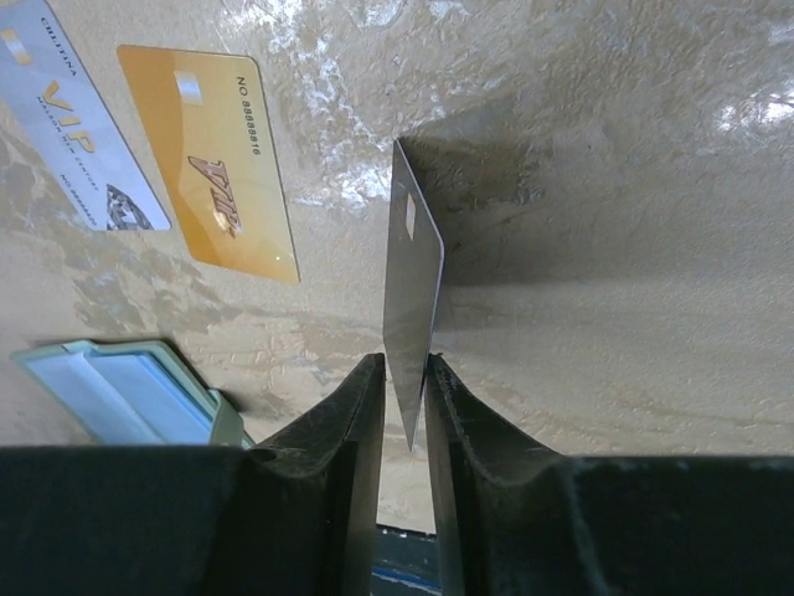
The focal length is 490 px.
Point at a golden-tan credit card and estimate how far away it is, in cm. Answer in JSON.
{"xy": [200, 102], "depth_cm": 15.9}
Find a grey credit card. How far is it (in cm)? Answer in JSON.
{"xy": [414, 257], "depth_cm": 14.6}
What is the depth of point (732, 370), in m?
0.152
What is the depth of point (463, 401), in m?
0.103
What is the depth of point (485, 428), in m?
0.089
